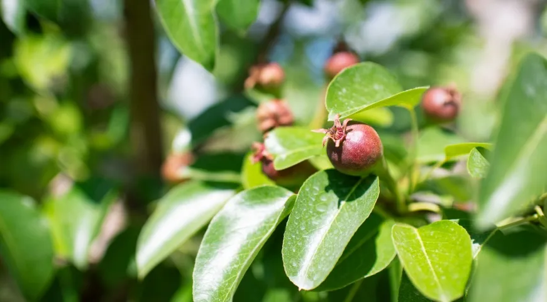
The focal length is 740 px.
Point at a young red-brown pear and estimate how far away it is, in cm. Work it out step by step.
Position in the image: (353, 147)
Endpoints: (313, 130), (382, 167)
Size in the image = √((382 − 313)² + (167 − 130)²) = 78 px
Actual size ≈ 2.8 cm
Depth = focal length × actual size / size in the image = 740 × 2.8 / 78 = 26.6 cm
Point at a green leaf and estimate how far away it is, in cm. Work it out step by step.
Position in the image: (324, 224)
Endpoints: (292, 280), (352, 177)
Size in the image = √((352 − 292)² + (280 − 177)²) = 119 px
Actual size ≈ 4.1 cm
Depth = focal length × actual size / size in the image = 740 × 4.1 / 119 = 25.5 cm
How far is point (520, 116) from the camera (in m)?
0.21
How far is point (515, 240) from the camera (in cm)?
23.1
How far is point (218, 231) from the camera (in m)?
0.27
